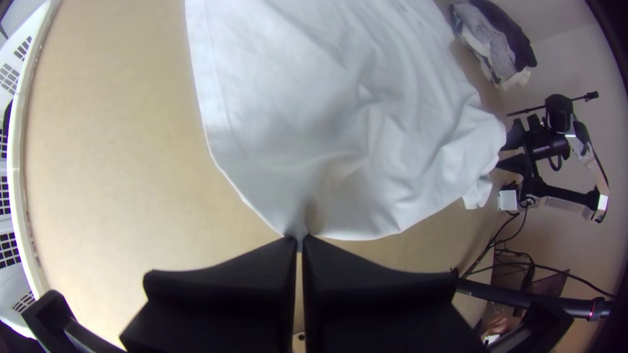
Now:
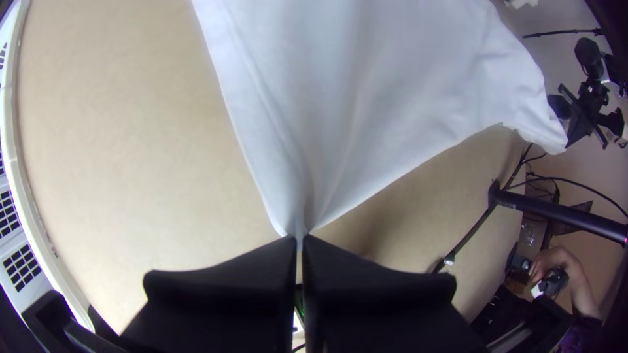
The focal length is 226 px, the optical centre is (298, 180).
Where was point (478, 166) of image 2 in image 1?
[434, 258]
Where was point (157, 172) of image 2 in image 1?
[138, 233]
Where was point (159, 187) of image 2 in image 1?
[138, 246]
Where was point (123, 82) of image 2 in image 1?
[121, 147]
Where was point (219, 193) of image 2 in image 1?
[185, 263]
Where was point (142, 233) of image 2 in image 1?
[118, 277]
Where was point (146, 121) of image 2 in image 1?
[135, 189]
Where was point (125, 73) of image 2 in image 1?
[123, 139]
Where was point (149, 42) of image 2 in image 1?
[146, 117]
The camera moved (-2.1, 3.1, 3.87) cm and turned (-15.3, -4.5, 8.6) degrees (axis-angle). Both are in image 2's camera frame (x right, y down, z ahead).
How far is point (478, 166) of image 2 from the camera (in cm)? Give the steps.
In image 1: (434, 258)
Lens distortion: too large to triangulate
Depth by eye ≈ 27.1 cm
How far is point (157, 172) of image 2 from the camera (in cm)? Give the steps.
In image 1: (138, 233)
Lens distortion: too large to triangulate
Depth by eye ≈ 16.0 cm
